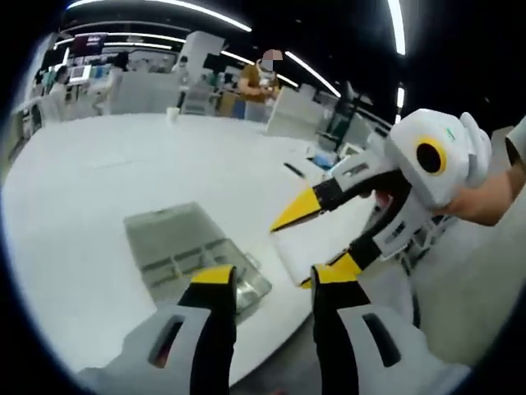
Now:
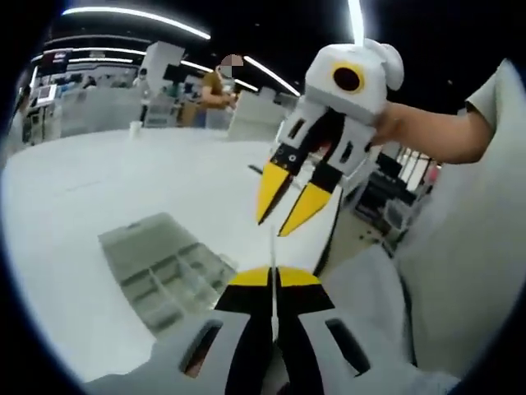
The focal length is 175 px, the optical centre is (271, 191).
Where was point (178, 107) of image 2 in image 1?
[217, 96]
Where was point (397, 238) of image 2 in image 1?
[418, 255]
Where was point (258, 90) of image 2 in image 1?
[298, 86]
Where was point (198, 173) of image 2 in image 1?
[233, 165]
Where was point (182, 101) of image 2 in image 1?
[221, 90]
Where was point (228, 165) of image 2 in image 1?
[264, 161]
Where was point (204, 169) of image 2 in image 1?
[239, 162]
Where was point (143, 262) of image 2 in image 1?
[167, 250]
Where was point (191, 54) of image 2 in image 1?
[232, 45]
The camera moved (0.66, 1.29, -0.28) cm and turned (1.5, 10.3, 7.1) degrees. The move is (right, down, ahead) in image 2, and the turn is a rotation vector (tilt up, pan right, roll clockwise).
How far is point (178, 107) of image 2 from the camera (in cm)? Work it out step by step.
In image 1: (217, 96)
Lens distortion: too large to triangulate
Depth ≈ 337.7 cm
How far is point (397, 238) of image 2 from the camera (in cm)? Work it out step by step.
In image 1: (418, 255)
Lens distortion: too large to triangulate
Depth ≈ 220.7 cm
